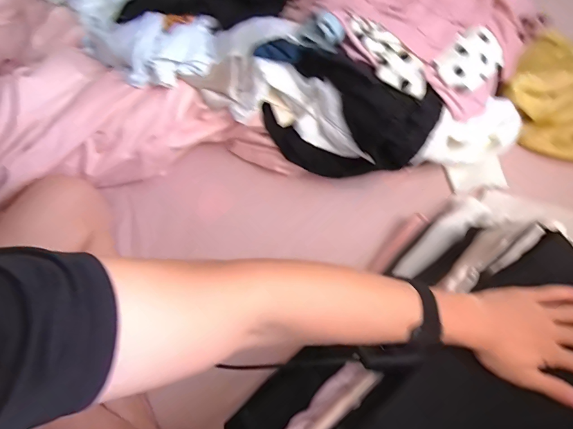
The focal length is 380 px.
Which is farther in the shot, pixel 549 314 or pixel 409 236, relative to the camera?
pixel 409 236

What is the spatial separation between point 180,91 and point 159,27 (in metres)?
0.124

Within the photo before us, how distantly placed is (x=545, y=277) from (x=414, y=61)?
356mm

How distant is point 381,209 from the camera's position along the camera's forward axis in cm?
67.9

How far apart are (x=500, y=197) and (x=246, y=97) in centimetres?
48.1

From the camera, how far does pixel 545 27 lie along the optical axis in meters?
0.834

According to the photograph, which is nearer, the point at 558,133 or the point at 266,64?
the point at 266,64

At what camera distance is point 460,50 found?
623mm

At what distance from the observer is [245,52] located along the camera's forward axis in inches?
25.60

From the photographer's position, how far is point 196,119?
66.4 cm

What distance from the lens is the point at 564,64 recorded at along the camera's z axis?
0.758m

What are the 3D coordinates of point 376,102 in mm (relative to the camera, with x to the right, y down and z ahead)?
(137, -172, 584)

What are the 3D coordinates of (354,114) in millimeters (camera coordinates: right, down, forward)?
(108, -159, 606)

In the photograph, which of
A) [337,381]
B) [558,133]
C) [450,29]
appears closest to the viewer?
[337,381]

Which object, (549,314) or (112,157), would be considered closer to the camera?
(549,314)

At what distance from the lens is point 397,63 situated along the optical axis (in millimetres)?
569

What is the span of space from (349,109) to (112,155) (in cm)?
40.4

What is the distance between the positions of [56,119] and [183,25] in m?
0.272

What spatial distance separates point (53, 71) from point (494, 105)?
0.772 metres

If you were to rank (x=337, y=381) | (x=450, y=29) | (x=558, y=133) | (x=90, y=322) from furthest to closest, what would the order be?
(x=558, y=133) > (x=450, y=29) > (x=337, y=381) > (x=90, y=322)

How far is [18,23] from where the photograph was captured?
3.034ft

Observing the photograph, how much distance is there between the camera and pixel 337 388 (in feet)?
1.358

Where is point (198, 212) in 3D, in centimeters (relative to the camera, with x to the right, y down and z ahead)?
(-16.5, -0.5, 71.2)
